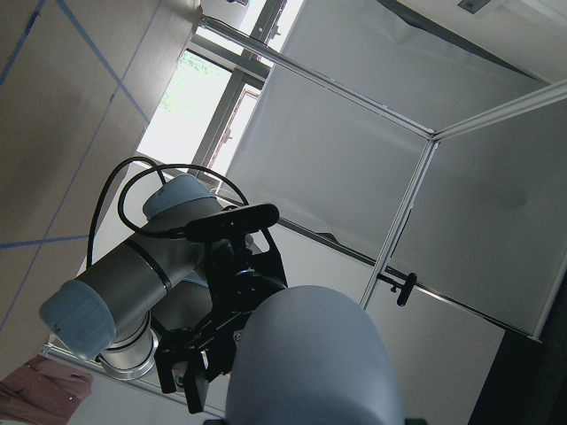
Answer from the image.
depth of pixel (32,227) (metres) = 0.8
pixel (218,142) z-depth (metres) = 2.8
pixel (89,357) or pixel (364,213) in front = pixel (89,357)
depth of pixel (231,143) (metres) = 2.8
